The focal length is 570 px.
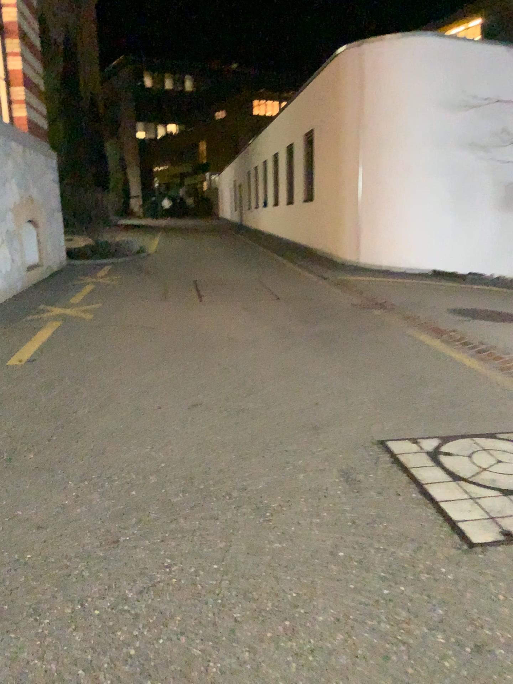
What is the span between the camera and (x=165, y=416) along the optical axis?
147 inches

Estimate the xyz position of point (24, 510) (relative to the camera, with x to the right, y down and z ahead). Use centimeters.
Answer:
(-107, 81, 262)

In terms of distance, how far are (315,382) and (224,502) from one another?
1.86 m

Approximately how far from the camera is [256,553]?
2305mm

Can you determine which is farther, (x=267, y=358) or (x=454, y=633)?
(x=267, y=358)

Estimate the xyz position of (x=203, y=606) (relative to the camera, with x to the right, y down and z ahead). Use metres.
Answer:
(-0.19, 0.97, 2.01)

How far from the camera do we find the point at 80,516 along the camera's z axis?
257 cm

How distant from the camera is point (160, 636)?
6.12 ft

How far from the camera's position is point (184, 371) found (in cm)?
458

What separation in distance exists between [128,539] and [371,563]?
39.7 inches

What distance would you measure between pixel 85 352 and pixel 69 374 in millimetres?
462

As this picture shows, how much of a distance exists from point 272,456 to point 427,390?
161 cm

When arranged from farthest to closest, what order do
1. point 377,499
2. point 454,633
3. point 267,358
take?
1. point 267,358
2. point 377,499
3. point 454,633

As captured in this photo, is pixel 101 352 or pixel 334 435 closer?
pixel 334 435

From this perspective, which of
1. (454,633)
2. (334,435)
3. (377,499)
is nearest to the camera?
(454,633)

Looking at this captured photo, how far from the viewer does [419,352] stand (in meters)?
4.94

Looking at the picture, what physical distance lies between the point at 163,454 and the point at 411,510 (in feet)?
4.52

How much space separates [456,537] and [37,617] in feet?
5.50

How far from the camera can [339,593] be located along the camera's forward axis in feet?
6.82

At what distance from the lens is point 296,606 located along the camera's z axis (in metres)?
2.01

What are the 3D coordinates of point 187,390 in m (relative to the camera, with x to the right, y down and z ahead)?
(-0.51, 0.41, 4.22)

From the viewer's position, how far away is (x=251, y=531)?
2.45 meters

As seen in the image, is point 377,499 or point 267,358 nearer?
point 377,499
